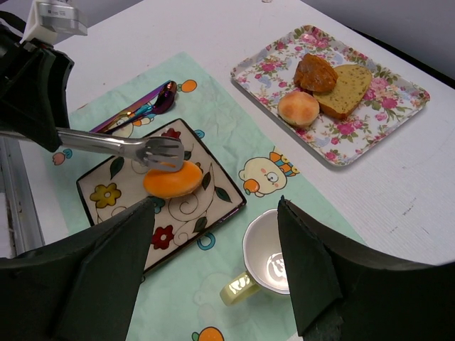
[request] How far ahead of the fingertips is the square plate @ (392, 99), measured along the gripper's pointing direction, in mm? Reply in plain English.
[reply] Projected onto the approach axis, the distance from the fingertips to the square plate @ (392, 99) comes to 311 millimeters.
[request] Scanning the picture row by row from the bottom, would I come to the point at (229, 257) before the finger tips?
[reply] Yes.
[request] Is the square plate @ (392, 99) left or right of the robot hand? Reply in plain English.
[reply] With respect to the fingers, the square plate @ (392, 99) is located on the right.
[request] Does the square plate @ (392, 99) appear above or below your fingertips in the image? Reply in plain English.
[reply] In the image, the square plate @ (392, 99) is above the fingertips.
